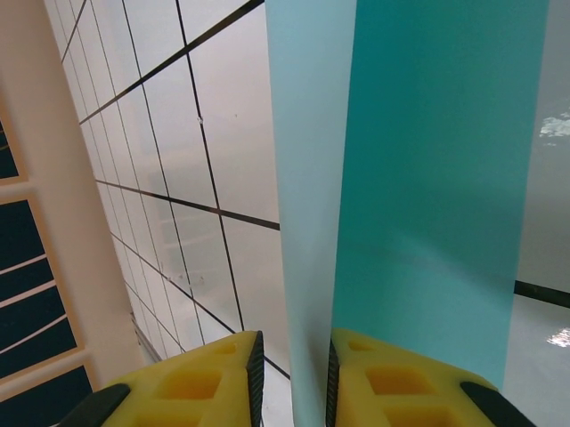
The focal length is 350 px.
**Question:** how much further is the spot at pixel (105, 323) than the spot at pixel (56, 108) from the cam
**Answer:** 104 mm

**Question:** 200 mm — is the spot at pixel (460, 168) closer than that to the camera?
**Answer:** yep

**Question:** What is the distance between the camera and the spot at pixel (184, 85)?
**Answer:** 222 mm

